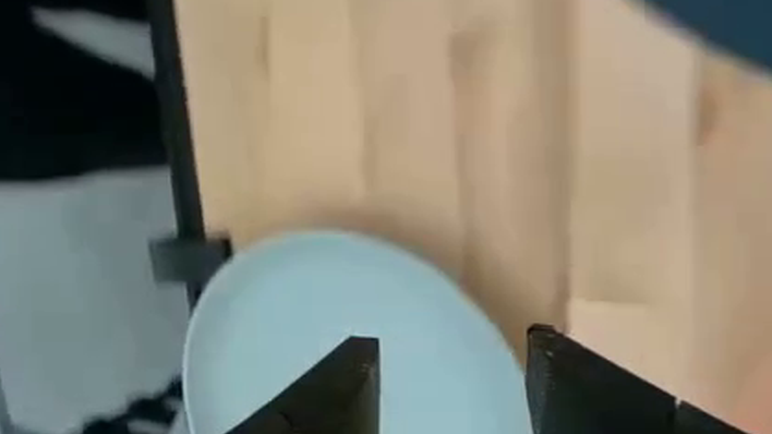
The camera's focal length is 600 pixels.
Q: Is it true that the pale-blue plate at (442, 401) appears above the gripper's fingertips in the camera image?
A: no
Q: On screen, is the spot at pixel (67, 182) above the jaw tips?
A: yes
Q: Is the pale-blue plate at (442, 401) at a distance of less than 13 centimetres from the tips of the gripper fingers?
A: no
